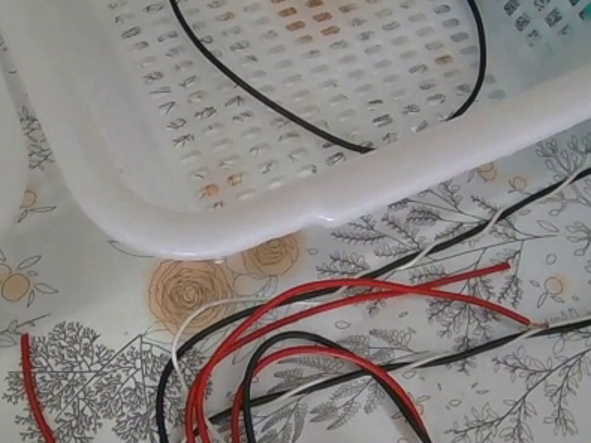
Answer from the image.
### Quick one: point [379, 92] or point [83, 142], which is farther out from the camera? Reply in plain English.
Point [379, 92] sits farther back.

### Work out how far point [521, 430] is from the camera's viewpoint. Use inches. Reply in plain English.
Roughly 10.2 inches.

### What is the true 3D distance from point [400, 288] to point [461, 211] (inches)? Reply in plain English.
Close to 2.2 inches.

